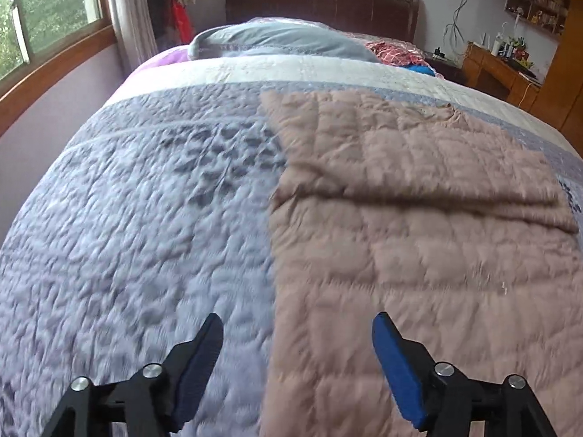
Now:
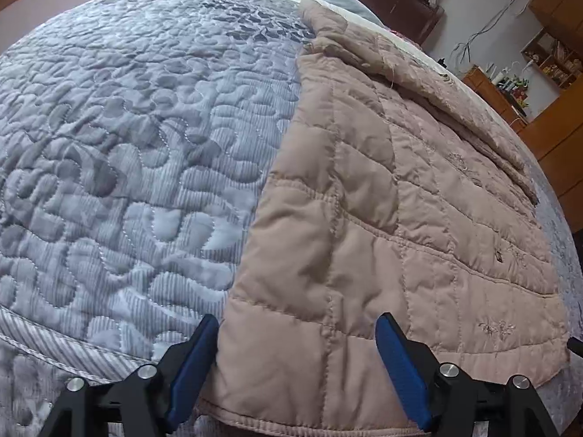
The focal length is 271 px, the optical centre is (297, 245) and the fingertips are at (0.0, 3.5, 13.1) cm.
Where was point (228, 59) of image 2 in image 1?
[197, 255]
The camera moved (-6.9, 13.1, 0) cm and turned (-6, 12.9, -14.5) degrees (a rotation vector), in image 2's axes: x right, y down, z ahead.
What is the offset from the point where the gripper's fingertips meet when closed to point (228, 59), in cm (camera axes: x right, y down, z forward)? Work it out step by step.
Match in image 1: (197, 255)
Lens distortion: too large to triangulate
Estimated depth ~ 20.1 cm
Right of the camera ~ -6.3 cm
Down from the camera ~ -17.2 cm
Offset = (right, down, depth) - fingertips = (-6.3, -17.2, 20.1) - (0.0, 3.5, 13.1) = (-6.3, -20.7, 7.0) cm
Between the fingers? no
